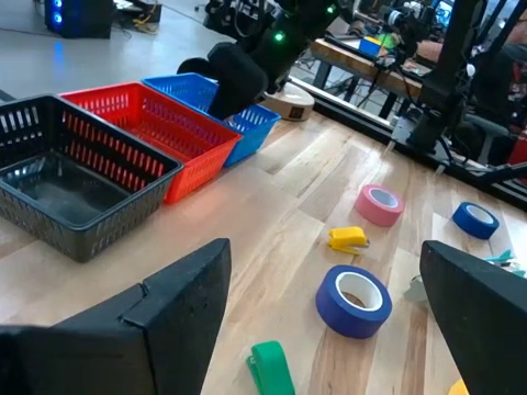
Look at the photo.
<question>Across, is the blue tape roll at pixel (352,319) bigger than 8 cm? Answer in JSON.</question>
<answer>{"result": false}</answer>
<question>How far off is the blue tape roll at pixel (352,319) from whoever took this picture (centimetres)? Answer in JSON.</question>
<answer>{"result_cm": 28.5}</answer>
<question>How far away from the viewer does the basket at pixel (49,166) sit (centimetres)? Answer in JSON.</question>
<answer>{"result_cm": 33.9}</answer>
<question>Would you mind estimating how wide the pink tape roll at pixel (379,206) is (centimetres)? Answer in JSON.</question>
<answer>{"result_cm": 5.9}</answer>
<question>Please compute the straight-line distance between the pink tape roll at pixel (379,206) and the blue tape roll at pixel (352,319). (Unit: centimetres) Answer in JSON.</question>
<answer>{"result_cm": 20.0}</answer>
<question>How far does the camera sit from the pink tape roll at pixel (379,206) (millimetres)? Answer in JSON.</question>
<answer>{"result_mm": 454}</answer>
